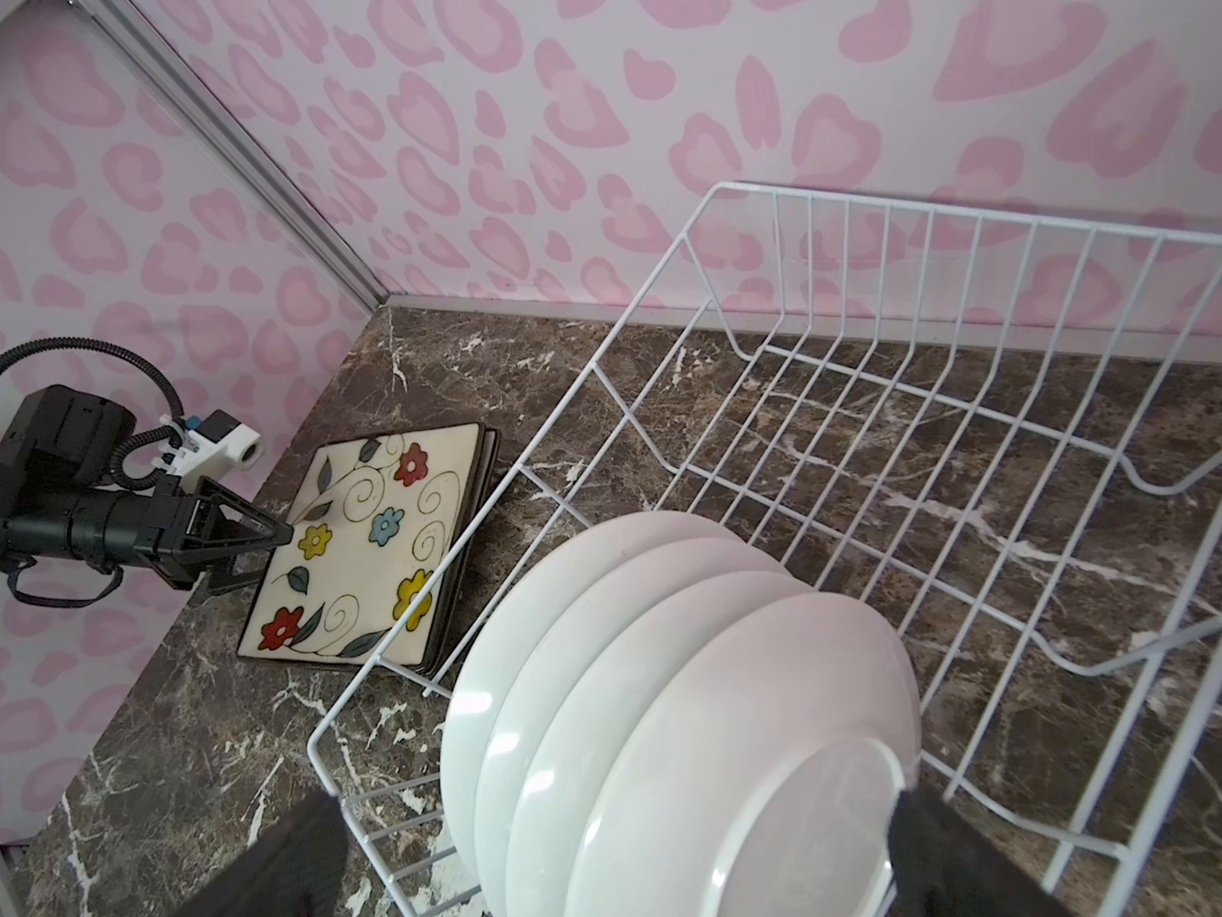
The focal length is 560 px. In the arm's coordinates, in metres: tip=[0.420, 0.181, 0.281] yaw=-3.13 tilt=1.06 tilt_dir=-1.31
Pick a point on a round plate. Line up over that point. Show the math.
Round plate: at (676, 565)
Going straight down, the gripper lands at: (749, 845)
Offset right in the picture ≈ -0.017 m
Offset up in the picture ≈ 0.092 m
Picture right, in the arm's axes = (cos(yaw), sin(yaw)) = (cos(-3.13), sin(-3.13)) = (-1.000, -0.012)
Picture up, in the arm's axes = (-sin(yaw), cos(yaw)) = (0.012, -1.000)
Move = offset right · picture right + offset up · picture up = -0.017 · (-1.000, -0.012) + 0.092 · (0.012, -1.000) = (0.018, -0.092) m
Goal = tip + move = (0.420, 0.181) + (0.018, -0.092) = (0.438, 0.089) m
Length of the move = √(0.018² + (-0.092)²) = 0.094 m
Lined up before the move (within 0.02 m)? 0.094 ≥ 0.02, so no
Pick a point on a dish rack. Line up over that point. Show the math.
Dish rack: at (892, 342)
Going straight down, the gripper lands at: (749, 845)
Offset right in the picture ≈ 0.114 m
Offset up in the picture ≈ 0.317 m
Picture right, in the arm's axes = (cos(yaw), sin(yaw)) = (cos(-3.13), sin(-3.13)) = (-1.000, -0.012)
Picture up, in the arm's axes = (-sin(yaw), cos(yaw)) = (0.012, -1.000)
Move = offset right · picture right + offset up · picture up = 0.114 · (-1.000, -0.012) + 0.317 · (0.012, -1.000) = (-0.110, -0.318) m
Goal = tip + move = (0.420, 0.181) + (-0.110, -0.318) = (0.310, -0.137) m
Length of the move = √((-0.110)² + (-0.318)²) = 0.336 m
Lined up before the move (within 0.02 m)? 0.336 ≥ 0.02, so no
